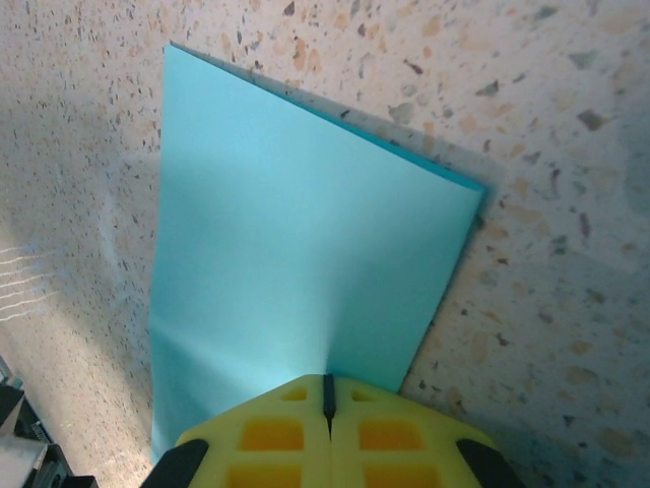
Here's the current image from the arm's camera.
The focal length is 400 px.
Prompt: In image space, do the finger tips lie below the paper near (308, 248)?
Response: Yes

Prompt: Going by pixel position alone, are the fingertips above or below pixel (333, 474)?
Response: Above

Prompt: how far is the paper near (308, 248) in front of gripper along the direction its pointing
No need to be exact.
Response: About 11 millimetres

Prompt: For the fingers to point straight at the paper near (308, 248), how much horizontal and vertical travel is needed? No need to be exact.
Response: Left 5 millimetres; up 33 millimetres

